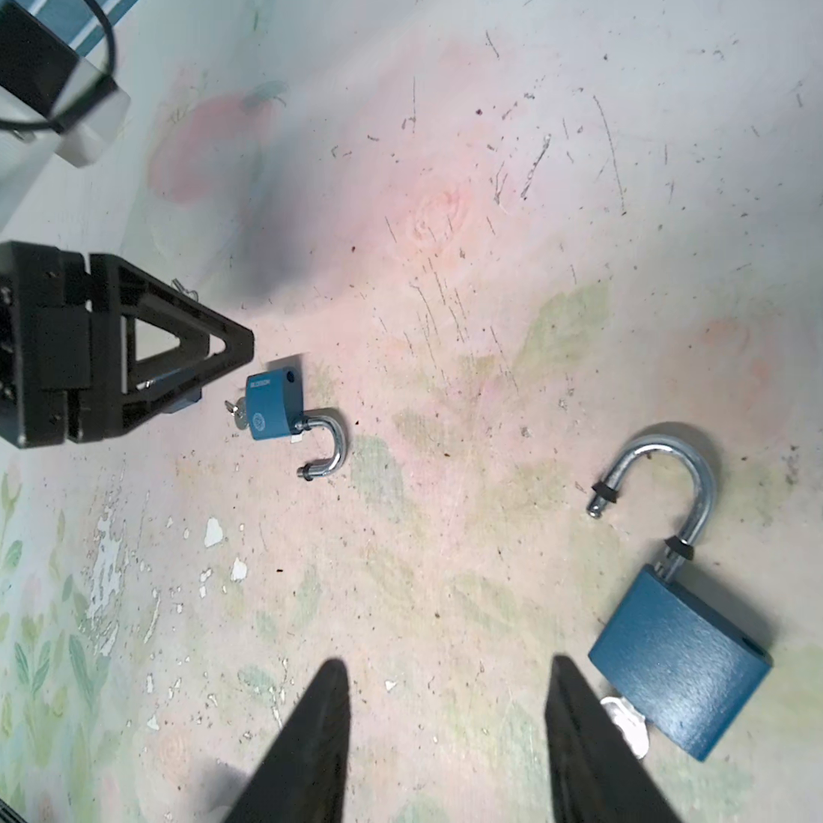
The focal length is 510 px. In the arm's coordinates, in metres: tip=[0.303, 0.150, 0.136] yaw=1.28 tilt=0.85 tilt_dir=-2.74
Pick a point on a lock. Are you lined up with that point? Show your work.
Lock: at (678, 659)
Where the gripper would land if lowered vertically: (624, 578)
Gap right in the picture ≈ 0.020 m
Gap up in the picture ≈ -0.020 m
Picture right, in the arm's axes = (cos(yaw), sin(yaw)) = (cos(1.28), sin(1.28)) = (0.287, 0.958)
Picture up, in the arm's axes = (-sin(yaw), cos(yaw)) = (-0.958, 0.287)
Move = gap right × picture right + gap up × picture up = 0.020 × (0.287, 0.958) + (-0.020) × (-0.958, 0.287) = (0.025, 0.013) m
Target = tip + move = (0.303, 0.150) + (0.025, 0.013) = (0.328, 0.163) m
Length of the move = √(0.025² + 0.013²) = 0.028 m
Lined up (within 0.02 m)? 0.028 ≥ 0.02, so no
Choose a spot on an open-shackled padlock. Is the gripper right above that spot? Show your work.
Open-shackled padlock: at (269, 412)
Where the gripper would land if lowered vertically: (624, 578)
Gap right in the picture ≈ -0.180 m
Gap up in the picture ≈ 0.069 m
Picture right, in the arm's axes = (cos(yaw), sin(yaw)) = (cos(1.28), sin(1.28)) = (0.287, 0.958)
Picture up, in the arm's axes = (-sin(yaw), cos(yaw)) = (-0.958, 0.287)
Move = gap right × picture right + gap up × picture up = -0.180 × (0.287, 0.958) + 0.069 × (-0.958, 0.287) = (-0.118, -0.153) m
Target = tip + move = (0.303, 0.150) + (-0.118, -0.153) = (0.185, -0.003) m
Length of the move = √((-0.118)² + (-0.153)²) = 0.193 m
Lined up (within 0.02 m)? 0.193 ≥ 0.02, so no
